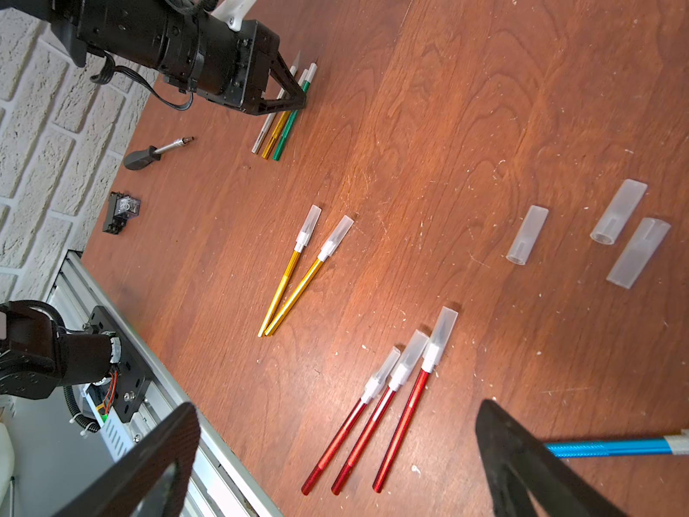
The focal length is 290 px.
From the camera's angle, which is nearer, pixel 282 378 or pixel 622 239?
pixel 622 239

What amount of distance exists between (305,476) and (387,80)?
0.359 meters

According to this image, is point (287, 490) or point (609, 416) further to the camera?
point (287, 490)

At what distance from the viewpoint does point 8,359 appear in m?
0.308

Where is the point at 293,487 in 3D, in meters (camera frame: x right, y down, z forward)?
(-0.045, 0.189, 0.259)

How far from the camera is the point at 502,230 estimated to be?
22.2 centimetres

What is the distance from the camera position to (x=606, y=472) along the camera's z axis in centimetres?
17.3

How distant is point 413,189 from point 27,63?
668 mm

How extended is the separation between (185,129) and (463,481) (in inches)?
21.68

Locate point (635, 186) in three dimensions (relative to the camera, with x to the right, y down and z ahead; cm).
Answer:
(18.5, -4.3, 18.7)

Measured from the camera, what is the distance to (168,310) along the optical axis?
15.43 inches

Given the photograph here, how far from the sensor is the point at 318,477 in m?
0.248

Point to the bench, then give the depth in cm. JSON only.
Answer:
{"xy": [454, 113], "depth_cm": 25.6}

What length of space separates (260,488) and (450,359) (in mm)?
214

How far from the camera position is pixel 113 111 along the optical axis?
0.567m

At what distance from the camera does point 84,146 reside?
0.554 meters

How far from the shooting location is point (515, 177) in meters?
0.224

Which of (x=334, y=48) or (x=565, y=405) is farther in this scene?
(x=334, y=48)
